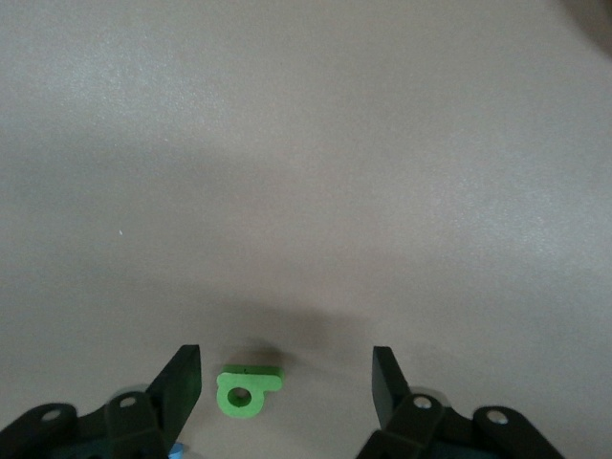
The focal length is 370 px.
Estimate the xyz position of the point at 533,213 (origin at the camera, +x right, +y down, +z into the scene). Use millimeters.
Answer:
(106, -9, 174)

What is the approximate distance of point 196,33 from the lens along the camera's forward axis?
169 mm

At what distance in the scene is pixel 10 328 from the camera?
0.620 feet

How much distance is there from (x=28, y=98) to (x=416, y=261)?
201 mm

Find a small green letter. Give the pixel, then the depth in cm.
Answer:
(249,393), 18.9 cm

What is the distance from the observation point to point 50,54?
172 millimetres

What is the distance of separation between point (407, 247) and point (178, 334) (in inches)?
4.81

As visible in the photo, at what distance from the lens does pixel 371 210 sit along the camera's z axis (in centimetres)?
17.6

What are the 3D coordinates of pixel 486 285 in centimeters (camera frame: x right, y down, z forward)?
(8.6, 2.5, 17.8)

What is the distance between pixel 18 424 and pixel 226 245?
101 millimetres

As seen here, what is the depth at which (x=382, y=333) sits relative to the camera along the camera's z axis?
0.18 meters

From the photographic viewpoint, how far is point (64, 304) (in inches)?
7.34

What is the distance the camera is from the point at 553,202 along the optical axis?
0.17 meters

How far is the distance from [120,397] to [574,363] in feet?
0.66

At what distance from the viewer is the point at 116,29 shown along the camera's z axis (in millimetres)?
170
